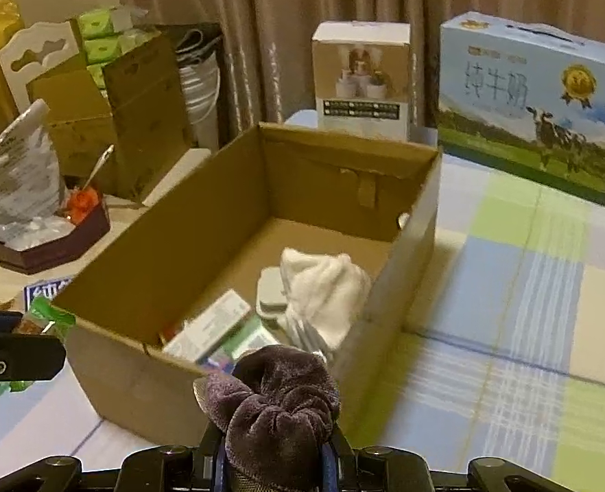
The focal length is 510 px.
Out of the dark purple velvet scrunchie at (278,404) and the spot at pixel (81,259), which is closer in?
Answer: The dark purple velvet scrunchie at (278,404).
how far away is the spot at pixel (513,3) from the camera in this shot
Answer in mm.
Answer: 1300 millimetres.
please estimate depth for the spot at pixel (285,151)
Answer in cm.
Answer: 58.3 centimetres.
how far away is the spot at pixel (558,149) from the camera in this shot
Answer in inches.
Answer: 25.1 inches.
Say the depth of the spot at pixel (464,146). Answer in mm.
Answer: 735 millimetres.
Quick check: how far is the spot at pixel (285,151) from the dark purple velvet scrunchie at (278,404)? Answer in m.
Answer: 0.480 metres.
